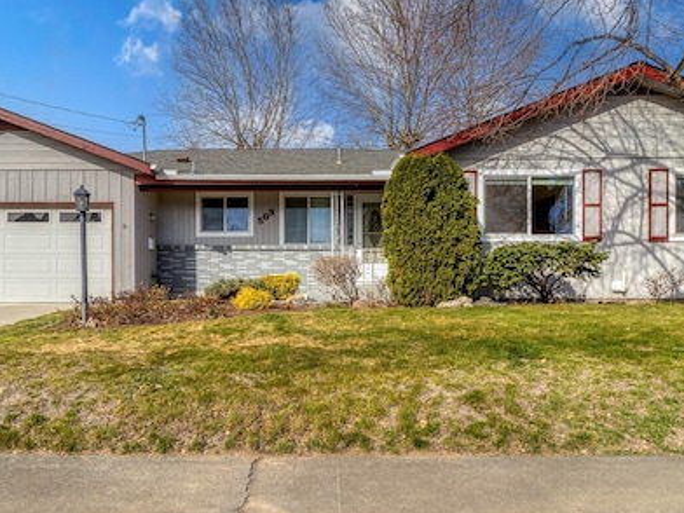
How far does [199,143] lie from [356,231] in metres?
17.2

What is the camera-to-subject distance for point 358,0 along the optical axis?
26.5m

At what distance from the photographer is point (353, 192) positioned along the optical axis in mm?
14338

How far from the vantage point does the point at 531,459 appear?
4162 millimetres

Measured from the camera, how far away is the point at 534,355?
6.11 m

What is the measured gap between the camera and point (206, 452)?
4.38 metres

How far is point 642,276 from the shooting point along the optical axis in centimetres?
1180

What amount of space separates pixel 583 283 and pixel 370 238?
5.24 meters

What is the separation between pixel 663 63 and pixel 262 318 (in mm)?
7353

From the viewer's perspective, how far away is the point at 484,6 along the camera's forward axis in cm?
888

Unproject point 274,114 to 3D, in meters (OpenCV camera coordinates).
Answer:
(-3.30, -7.02, 29.05)

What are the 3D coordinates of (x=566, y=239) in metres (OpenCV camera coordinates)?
(4.71, -0.34, 11.87)

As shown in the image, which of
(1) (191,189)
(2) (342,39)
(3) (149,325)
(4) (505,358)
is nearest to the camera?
(4) (505,358)

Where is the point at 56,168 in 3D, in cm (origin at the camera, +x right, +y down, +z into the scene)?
(-654, -200, 1352)

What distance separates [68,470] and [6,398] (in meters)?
1.53

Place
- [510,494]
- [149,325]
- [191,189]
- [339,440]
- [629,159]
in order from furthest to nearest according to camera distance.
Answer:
1. [191,189]
2. [629,159]
3. [149,325]
4. [339,440]
5. [510,494]

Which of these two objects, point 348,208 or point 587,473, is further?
point 348,208

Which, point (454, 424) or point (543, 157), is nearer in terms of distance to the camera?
point (454, 424)

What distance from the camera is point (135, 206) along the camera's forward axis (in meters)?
13.5

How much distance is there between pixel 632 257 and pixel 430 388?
28.0ft

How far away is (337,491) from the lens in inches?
143

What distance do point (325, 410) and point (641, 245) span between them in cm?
959

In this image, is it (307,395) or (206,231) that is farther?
(206,231)
